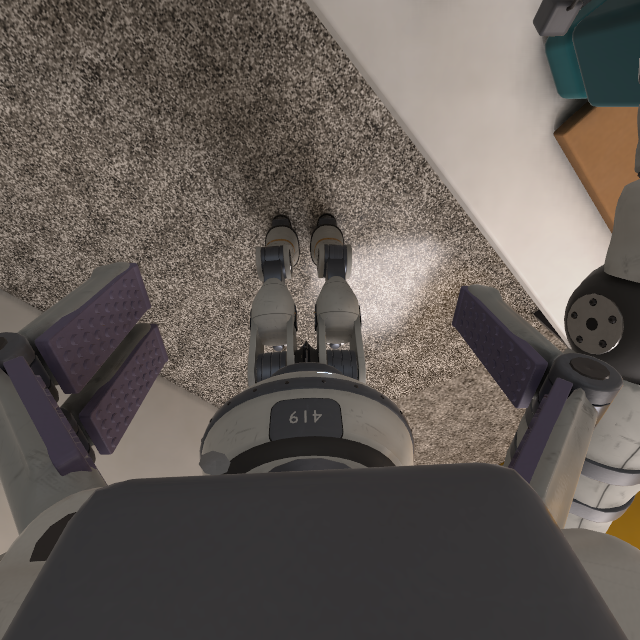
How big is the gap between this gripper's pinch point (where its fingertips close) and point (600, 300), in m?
0.188

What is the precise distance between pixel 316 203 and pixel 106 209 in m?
0.751

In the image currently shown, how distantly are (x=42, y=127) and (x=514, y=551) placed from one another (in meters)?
1.481

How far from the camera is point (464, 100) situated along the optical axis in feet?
1.375

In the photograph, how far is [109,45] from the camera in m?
0.936

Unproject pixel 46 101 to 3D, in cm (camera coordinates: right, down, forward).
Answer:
(-83.0, -66.3, 100.0)

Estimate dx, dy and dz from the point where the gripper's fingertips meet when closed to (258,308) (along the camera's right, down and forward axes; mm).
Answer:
(-133, -22, 607)

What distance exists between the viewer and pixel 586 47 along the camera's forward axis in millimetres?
327

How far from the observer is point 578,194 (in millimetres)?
490

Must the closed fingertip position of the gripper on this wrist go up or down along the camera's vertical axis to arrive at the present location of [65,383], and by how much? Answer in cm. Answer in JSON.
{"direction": "down", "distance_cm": 2.1}

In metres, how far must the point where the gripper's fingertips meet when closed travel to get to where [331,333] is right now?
0.624

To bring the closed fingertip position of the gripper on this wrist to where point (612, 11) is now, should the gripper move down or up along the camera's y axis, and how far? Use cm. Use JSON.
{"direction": "up", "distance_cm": 27.1}

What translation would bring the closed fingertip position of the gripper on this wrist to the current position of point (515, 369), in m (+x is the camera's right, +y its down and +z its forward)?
(0.063, 0.019, -0.034)

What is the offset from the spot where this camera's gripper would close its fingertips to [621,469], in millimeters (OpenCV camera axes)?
(207, 104, 88)

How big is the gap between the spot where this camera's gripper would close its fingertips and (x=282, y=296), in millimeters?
631

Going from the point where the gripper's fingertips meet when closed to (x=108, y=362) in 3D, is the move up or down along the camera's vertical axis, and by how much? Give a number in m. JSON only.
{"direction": "down", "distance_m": 0.019}

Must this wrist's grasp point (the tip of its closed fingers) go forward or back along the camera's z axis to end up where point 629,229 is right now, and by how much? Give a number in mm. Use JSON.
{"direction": "forward", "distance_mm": 55}

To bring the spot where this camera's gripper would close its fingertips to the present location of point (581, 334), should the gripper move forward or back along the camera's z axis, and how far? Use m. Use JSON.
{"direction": "forward", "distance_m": 0.081}

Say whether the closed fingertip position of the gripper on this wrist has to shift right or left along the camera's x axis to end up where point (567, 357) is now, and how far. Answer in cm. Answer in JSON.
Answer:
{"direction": "right", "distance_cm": 7.3}

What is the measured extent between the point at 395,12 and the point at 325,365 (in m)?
0.509
